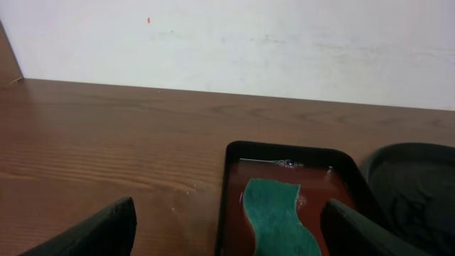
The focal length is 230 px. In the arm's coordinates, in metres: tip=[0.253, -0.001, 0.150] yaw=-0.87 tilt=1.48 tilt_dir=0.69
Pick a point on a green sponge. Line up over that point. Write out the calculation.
Green sponge: at (285, 239)
Spot straight below the gripper: below the image
Gap right in the image ≈ 0.068 m
Gap up in the image ≈ 0.076 m
Image right, in the arm's axes = (cos(yaw), sin(yaw)) = (cos(-0.87), sin(-0.87)) = (0.645, -0.764)
Image up, in the arm's axes = (-sin(yaw), cos(yaw)) = (0.764, 0.645)
Move = gap right * image right + gap up * image up = 0.068 * (0.645, -0.764) + 0.076 * (0.764, 0.645) = (0.102, -0.003) m
Target = tip + move = (0.253, -0.001) + (0.102, -0.003) = (0.355, -0.004) m
Length of the move = sqrt(0.102^2 + (-0.003)^2) = 0.102 m
Already lined up (within 0.02 m)? 0.102 >= 0.02, so no
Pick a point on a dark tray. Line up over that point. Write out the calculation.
Dark tray: at (409, 168)
Spot straight below the gripper: below the image
Gap right in the image ≈ 0.317 m
Gap up in the image ≈ 0.231 m
Image right, in the arm's axes = (cos(yaw), sin(yaw)) = (cos(-0.87), sin(-0.87)) = (0.645, -0.764)
Image up, in the arm's axes = (-sin(yaw), cos(yaw)) = (0.764, 0.645)
Move = gap right * image right + gap up * image up = 0.317 * (0.645, -0.764) + 0.231 * (0.764, 0.645) = (0.381, -0.093) m
Target = tip + move = (0.253, -0.001) + (0.381, -0.093) = (0.634, -0.094) m
Length of the move = sqrt(0.381^2 + (-0.093)^2) = 0.392 m
Already lined up (within 0.02 m)? 0.392 >= 0.02, so no
